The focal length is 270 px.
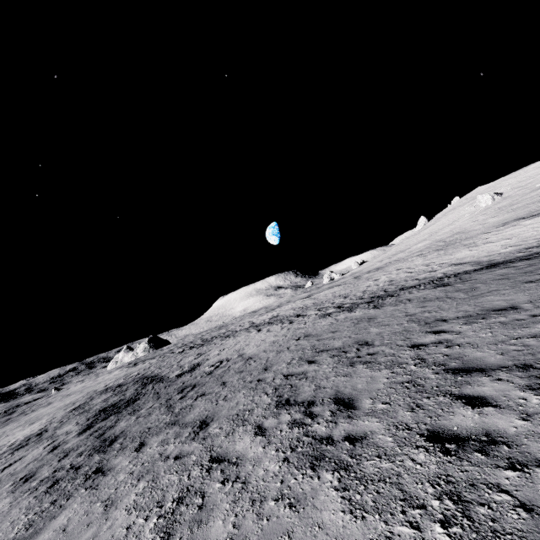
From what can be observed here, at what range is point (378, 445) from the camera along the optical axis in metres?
4.09

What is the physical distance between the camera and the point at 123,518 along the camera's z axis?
15.2 feet

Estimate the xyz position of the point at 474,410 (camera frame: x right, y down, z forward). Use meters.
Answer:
(3.09, 2.12, 4.08)

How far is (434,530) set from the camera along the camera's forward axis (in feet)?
8.59

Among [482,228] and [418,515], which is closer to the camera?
[418,515]

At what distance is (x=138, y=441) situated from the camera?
321 inches

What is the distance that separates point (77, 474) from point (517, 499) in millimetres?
9629

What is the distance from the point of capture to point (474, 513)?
8.64 feet

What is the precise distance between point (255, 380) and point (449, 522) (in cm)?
790

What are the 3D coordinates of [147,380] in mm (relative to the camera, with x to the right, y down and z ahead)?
(-9840, 8825, 21641)

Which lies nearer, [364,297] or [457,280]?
[457,280]

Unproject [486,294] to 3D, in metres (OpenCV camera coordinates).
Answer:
(8.11, 0.90, 10.12)

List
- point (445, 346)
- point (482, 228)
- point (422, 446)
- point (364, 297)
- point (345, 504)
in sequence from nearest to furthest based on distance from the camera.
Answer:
point (345, 504) → point (422, 446) → point (445, 346) → point (364, 297) → point (482, 228)

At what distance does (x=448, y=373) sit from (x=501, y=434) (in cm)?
207

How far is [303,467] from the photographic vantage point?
4242 mm

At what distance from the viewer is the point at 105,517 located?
4.86 meters

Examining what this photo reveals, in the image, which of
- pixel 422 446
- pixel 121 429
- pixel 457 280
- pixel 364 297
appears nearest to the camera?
pixel 422 446

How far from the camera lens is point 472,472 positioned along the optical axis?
121 inches

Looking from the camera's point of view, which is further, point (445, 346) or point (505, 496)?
point (445, 346)

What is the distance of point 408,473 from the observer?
11.1 ft

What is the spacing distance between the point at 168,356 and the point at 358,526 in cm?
4056

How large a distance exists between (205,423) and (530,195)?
167ft

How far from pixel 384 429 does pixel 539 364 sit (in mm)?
2898
